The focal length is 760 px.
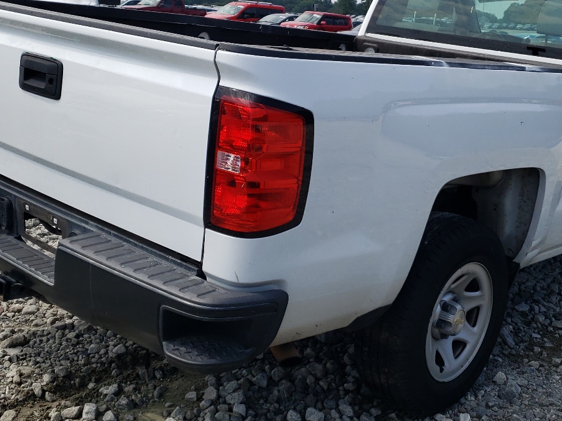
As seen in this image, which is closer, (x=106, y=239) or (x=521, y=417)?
(x=106, y=239)

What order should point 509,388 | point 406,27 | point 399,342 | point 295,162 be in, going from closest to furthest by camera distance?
point 295,162
point 399,342
point 509,388
point 406,27

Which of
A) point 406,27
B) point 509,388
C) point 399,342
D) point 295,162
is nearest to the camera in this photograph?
point 295,162

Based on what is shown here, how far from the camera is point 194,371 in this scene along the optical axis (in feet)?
7.60

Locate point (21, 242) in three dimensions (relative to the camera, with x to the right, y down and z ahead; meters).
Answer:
(-1.00, 0.12, 3.03)

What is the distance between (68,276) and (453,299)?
5.10ft

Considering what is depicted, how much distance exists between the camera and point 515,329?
162 inches

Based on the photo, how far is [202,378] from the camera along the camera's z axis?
134 inches

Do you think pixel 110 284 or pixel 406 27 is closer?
pixel 110 284

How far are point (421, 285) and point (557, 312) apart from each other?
1918mm

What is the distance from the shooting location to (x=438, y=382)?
3.15 m

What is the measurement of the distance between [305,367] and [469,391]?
2.52ft

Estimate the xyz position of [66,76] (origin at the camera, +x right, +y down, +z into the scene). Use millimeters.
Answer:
(-742, -468, 2688)

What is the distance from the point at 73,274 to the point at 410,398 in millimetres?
1405

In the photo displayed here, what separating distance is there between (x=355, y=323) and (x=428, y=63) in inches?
38.2

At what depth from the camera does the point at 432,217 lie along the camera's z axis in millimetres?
3043

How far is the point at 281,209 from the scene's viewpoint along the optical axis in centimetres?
230

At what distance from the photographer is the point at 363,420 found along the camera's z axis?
317 centimetres

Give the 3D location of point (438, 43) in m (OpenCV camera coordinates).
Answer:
(0.96, -1.02, 4.53)

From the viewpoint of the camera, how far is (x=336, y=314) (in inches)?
103

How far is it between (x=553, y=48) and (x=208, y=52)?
2620mm

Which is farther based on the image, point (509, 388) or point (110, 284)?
point (509, 388)

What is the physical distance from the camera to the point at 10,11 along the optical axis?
299 cm
